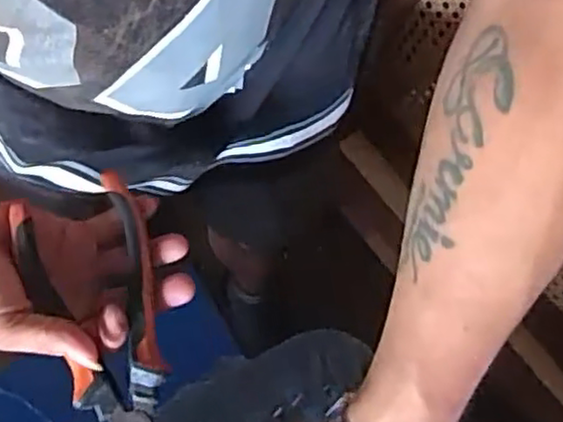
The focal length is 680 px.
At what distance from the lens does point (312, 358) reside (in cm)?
41.7

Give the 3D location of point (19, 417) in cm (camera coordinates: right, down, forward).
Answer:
(-42.8, 33.6, 109.7)

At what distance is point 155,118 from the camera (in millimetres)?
403

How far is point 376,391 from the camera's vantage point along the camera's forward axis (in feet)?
1.04

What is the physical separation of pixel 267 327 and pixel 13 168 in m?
0.66

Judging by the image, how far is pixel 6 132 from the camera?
1.649 ft

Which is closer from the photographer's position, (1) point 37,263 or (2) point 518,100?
(2) point 518,100

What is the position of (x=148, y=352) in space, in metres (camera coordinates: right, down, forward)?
(-0.074, 0.078, 0.377)

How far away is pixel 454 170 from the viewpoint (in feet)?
0.94

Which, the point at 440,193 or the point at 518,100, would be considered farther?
the point at 440,193

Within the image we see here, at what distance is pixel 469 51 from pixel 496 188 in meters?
0.06

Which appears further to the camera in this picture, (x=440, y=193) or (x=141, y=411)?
(x=141, y=411)

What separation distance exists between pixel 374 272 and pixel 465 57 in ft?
2.33

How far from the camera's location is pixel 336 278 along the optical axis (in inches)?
39.79

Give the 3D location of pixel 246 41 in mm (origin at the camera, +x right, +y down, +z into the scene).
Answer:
(-19, -89, 350)

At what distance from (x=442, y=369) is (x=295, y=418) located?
11.7cm

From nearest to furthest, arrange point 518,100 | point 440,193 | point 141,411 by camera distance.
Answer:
point 518,100 → point 440,193 → point 141,411

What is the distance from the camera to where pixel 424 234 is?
30.2cm

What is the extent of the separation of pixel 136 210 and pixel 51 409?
2.778 ft

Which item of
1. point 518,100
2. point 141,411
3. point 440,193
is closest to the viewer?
point 518,100

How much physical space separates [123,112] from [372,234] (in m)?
0.48

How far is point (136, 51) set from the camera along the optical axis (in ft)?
1.05

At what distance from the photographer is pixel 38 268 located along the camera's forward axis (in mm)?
378
